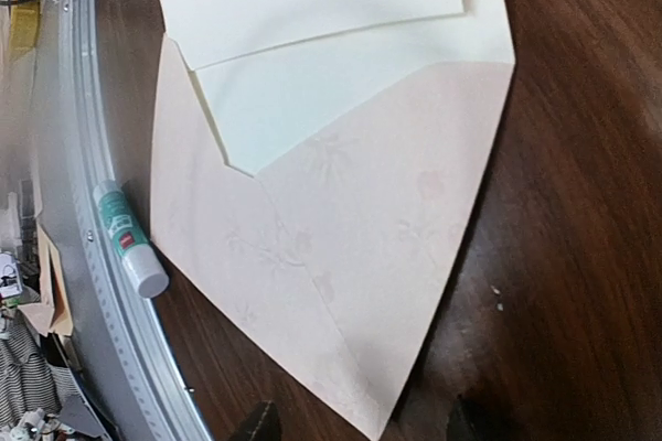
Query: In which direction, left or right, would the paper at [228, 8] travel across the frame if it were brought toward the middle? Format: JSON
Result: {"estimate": "right"}
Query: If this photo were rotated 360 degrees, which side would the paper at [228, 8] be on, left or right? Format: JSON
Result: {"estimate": "left"}
